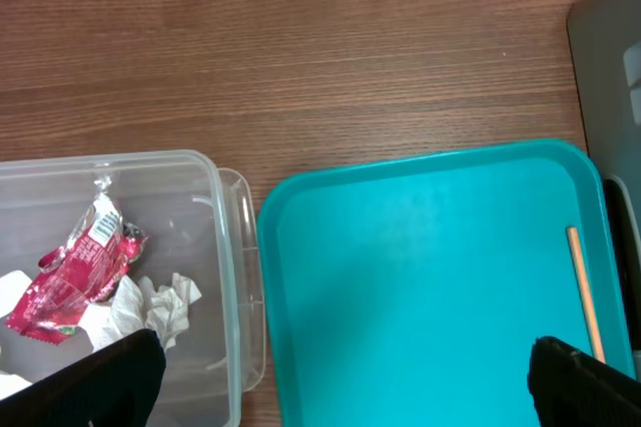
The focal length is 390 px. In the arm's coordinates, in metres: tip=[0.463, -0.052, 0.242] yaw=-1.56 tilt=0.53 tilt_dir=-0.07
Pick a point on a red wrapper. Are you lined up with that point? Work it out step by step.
Red wrapper: at (83, 268)
Going straight down, the gripper lands at: (331, 273)
Error right in the image ≈ -0.194 m
Error up in the image ≈ 0.004 m
Image right, in the arm's axes = (cos(yaw), sin(yaw)) = (cos(-1.56), sin(-1.56)) = (0.011, -1.000)
Image up, in the arm's axes = (-sin(yaw), cos(yaw)) = (1.000, 0.011)
Move = error right × image right + error up × image up = -0.194 × (0.011, -1.000) + 0.004 × (1.000, 0.011) = (0.002, 0.194) m
Target = tip + move = (0.463, -0.052) + (0.002, 0.194) = (0.465, 0.142) m
Distance to move = √(0.002² + 0.194²) = 0.194 m
Lined up (within 0.02 m)? 0.194 ≥ 0.02, so no
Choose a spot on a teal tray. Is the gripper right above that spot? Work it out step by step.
Teal tray: at (421, 284)
Going straight down, the gripper lands at: (331, 273)
Error right in the image ≈ 0.079 m
Error up in the image ≈ -0.009 m
Image right, in the arm's axes = (cos(yaw), sin(yaw)) = (cos(-1.56), sin(-1.56)) = (0.011, -1.000)
Image up, in the arm's axes = (-sin(yaw), cos(yaw)) = (1.000, 0.011)
Move = error right × image right + error up × image up = 0.079 × (0.011, -1.000) + (-0.009) × (1.000, 0.011) = (-0.008, -0.079) m
Target = tip + move = (0.463, -0.052) + (-0.008, -0.079) = (0.455, -0.131) m
Distance to move = √((-0.008)² + (-0.079)²) = 0.079 m
Lined up (within 0.02 m)? 0.079 ≥ 0.02, so no
